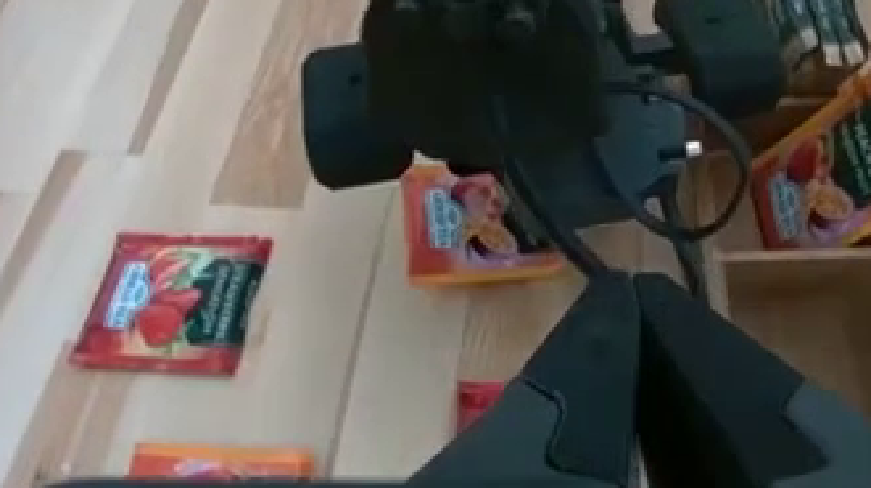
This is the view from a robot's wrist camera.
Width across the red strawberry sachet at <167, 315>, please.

approx. 7.1 cm

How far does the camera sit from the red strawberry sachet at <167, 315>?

approx. 37.9 cm

